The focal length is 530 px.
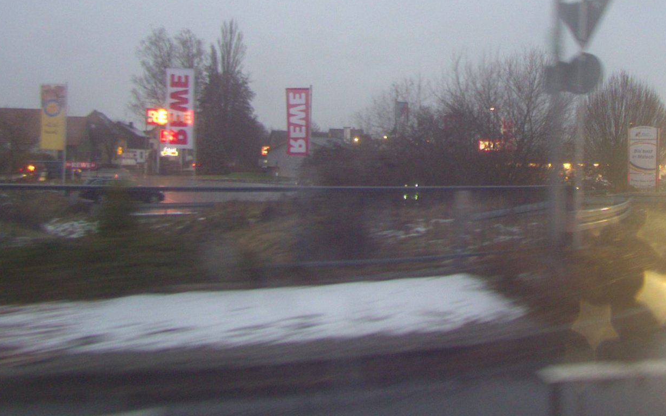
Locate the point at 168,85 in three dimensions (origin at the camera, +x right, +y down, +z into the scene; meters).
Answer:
(-8.43, -6.12, 28.51)

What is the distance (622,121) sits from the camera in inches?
1155

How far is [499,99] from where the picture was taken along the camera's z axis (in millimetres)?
19801

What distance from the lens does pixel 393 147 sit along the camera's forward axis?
2285 centimetres

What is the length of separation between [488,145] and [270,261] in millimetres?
11044

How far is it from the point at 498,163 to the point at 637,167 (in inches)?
227

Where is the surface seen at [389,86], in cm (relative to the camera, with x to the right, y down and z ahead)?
(219, -448, 2025)

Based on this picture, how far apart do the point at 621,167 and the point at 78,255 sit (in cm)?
2139

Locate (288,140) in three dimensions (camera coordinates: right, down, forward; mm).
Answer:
(-2605, -3909, 32551)

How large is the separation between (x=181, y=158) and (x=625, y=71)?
4111 centimetres

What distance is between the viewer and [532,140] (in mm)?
19894

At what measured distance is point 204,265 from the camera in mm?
16875

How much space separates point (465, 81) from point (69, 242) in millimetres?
17419

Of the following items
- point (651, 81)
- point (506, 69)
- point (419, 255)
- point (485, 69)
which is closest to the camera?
point (419, 255)

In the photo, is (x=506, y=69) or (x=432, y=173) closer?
(x=506, y=69)

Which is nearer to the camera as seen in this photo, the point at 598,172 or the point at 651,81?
the point at 598,172

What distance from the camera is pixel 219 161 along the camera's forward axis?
250ft

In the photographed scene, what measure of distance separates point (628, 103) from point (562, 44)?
96.7 feet

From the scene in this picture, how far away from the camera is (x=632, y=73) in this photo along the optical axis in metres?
31.0

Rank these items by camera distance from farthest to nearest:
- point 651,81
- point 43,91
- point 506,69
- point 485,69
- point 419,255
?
point 43,91 > point 651,81 > point 485,69 > point 506,69 > point 419,255

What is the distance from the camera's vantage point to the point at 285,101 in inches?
1278

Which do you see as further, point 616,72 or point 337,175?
point 616,72

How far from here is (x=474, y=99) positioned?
1935cm
